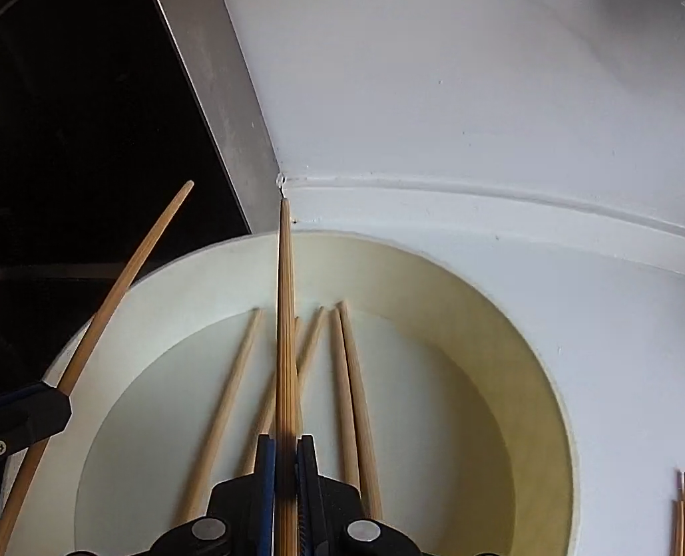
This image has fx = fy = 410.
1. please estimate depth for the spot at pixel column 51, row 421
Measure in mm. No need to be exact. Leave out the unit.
119
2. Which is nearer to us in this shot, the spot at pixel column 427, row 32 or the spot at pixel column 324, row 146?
spot at pixel column 427, row 32
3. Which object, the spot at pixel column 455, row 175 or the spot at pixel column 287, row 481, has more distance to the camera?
spot at pixel column 455, row 175
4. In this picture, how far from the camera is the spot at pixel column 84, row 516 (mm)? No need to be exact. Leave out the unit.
182
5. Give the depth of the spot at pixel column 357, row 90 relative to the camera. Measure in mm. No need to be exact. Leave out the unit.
296
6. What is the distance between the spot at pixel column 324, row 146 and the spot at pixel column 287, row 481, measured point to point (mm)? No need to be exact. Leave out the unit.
291
